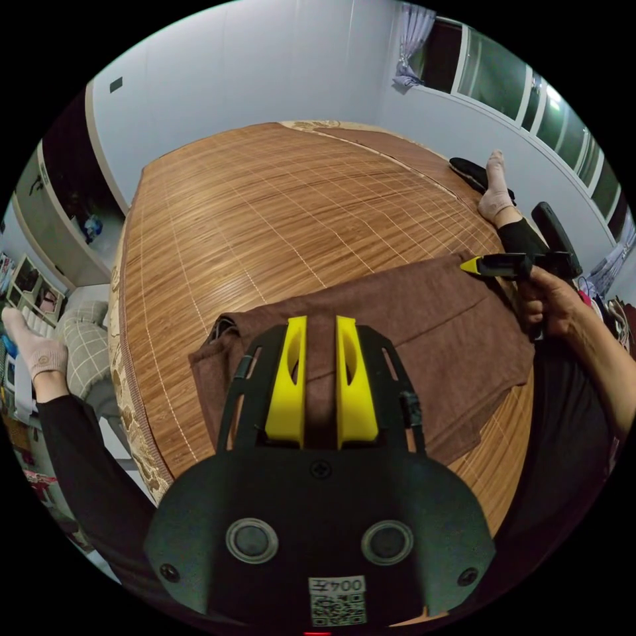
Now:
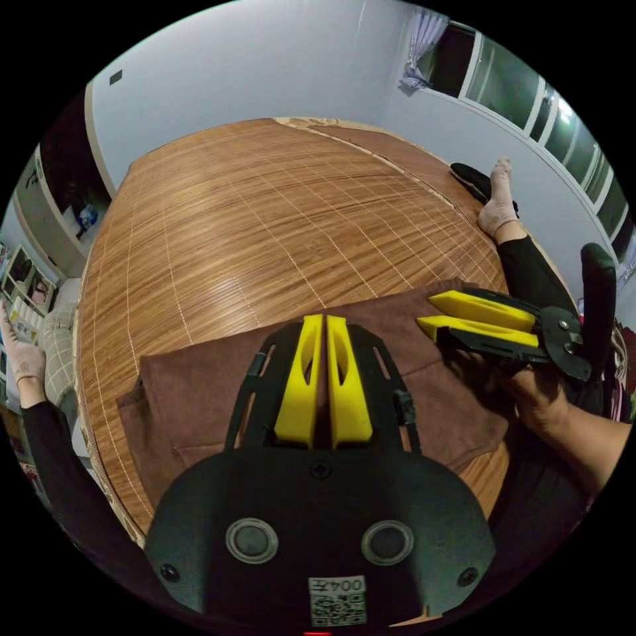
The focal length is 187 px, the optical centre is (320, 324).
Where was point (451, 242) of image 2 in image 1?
[458, 227]
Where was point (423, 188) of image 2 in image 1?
[429, 182]
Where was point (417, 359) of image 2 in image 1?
[448, 307]
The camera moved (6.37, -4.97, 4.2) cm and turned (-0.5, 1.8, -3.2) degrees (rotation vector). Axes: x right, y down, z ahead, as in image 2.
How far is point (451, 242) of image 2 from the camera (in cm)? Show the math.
Match in image 1: (458, 227)
Lens distortion: too large to triangulate
Depth ~ 30.4 cm
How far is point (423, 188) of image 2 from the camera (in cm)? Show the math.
Match in image 1: (429, 182)
Lens distortion: too large to triangulate
Depth ~ 40.5 cm
